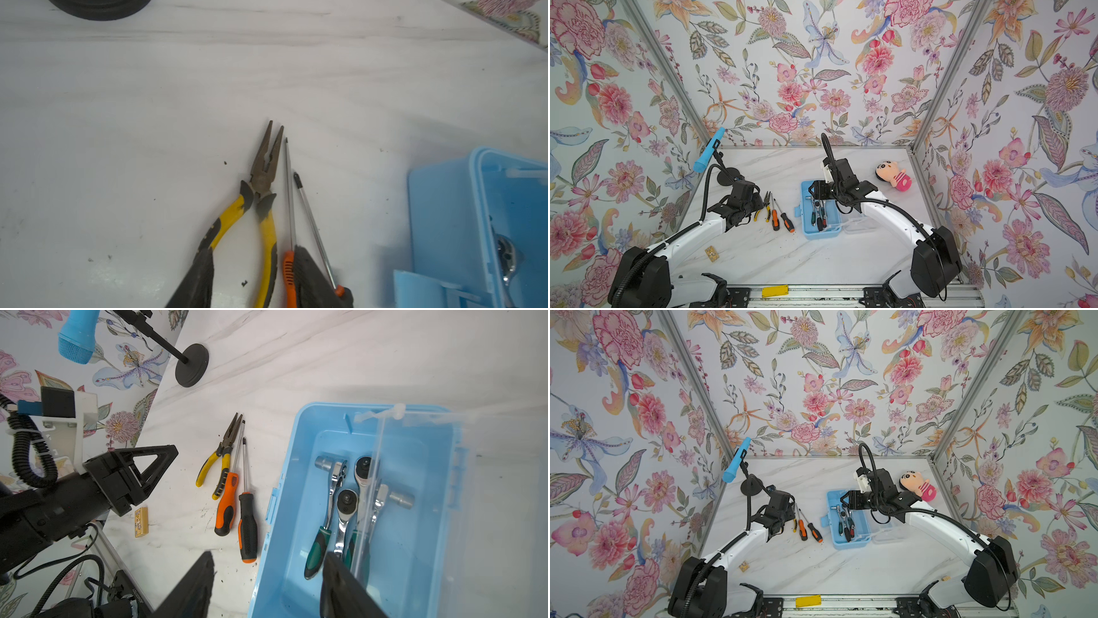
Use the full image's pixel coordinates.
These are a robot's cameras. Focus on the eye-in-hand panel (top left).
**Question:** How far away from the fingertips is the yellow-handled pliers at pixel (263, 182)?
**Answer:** The yellow-handled pliers at pixel (263, 182) is 105 mm away.

